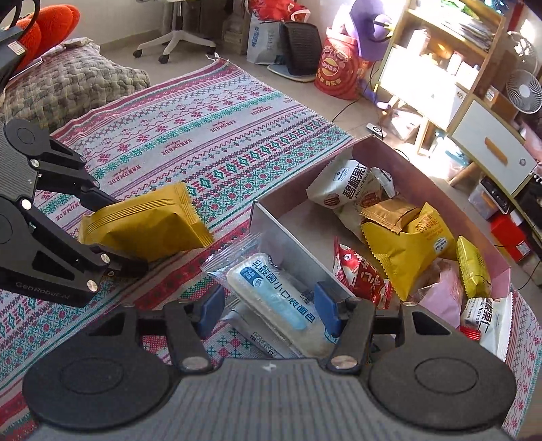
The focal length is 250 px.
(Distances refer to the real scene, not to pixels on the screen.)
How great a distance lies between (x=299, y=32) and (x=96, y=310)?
57.60 inches

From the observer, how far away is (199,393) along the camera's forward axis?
45 mm

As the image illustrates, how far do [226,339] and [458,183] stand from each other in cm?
118.8

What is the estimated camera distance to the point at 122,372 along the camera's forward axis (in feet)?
0.151

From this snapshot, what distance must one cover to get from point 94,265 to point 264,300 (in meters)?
0.107

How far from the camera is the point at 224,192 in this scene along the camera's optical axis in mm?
248

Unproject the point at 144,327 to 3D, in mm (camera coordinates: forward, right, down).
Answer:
(80, -46, 36)

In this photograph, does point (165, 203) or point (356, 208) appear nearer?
point (165, 203)

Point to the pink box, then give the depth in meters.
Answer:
(288,237), 0.170 meters

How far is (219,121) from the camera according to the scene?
310 millimetres

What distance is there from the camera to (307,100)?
1.067 metres

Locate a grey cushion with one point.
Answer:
(68, 85)

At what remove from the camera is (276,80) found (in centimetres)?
116.2

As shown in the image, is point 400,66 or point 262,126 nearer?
point 262,126

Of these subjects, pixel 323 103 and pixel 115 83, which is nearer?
pixel 115 83

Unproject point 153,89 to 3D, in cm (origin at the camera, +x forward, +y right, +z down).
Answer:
(34.7, -19.6, -24.1)

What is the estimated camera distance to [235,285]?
0.161 meters

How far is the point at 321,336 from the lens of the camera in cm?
14.0

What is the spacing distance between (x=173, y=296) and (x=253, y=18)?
60.99 inches

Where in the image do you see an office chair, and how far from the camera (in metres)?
(180, 37), 1.218 metres
